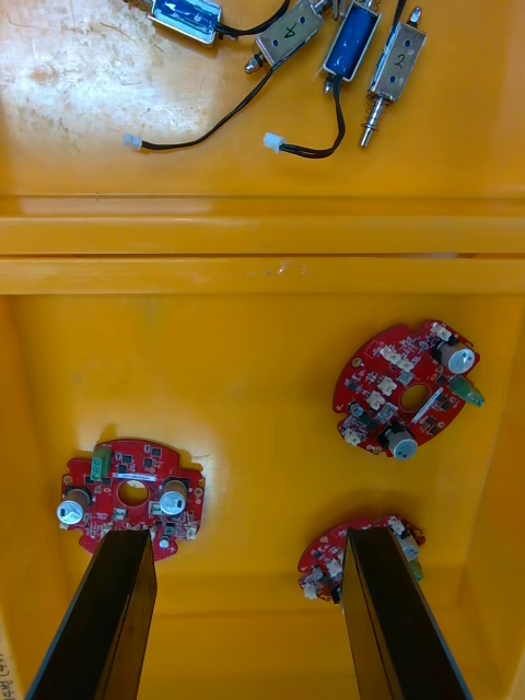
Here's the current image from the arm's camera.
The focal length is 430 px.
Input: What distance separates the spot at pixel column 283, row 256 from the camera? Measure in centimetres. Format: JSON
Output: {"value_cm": 17.5}
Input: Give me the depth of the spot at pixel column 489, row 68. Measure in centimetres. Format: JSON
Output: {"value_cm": 21.0}
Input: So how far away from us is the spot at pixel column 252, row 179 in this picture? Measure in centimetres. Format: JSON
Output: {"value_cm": 22.4}
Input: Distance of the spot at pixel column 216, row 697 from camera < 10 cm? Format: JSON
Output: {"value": false}
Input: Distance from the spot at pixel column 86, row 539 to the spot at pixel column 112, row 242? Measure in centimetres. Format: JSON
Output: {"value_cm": 21.4}
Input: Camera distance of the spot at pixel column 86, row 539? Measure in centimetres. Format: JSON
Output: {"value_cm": 28.5}
